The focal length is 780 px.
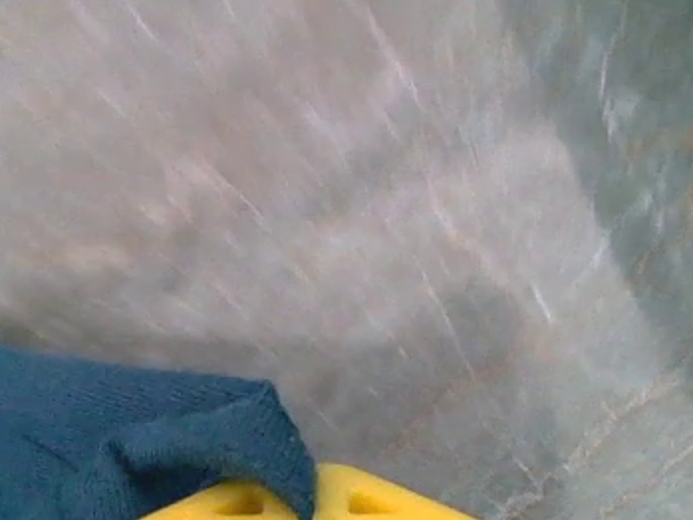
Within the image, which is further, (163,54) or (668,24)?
(163,54)

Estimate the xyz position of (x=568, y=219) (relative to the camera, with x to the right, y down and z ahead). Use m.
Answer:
(0.059, -0.011, 0.208)

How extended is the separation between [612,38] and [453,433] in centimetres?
11.5

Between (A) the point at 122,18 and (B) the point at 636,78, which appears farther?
(A) the point at 122,18

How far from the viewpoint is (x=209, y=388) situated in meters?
0.215

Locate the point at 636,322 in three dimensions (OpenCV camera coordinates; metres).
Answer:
(0.074, 0.016, 0.204)

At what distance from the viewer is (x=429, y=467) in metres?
0.208

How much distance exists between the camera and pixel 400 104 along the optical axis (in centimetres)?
21.7

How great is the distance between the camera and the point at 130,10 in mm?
232

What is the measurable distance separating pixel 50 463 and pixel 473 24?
0.173 m

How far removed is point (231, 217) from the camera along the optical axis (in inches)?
8.72

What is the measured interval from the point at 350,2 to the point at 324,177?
0.171ft

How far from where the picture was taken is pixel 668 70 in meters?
0.208

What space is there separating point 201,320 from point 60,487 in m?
0.061

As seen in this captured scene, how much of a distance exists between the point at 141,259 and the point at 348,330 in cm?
6.4

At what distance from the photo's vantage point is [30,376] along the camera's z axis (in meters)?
0.224

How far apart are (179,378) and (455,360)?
0.250ft

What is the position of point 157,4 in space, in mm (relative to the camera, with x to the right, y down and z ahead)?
(-58, -78, 231)

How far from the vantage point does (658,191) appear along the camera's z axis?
206 millimetres

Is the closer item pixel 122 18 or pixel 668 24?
pixel 668 24

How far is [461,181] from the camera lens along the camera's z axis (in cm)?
21.3
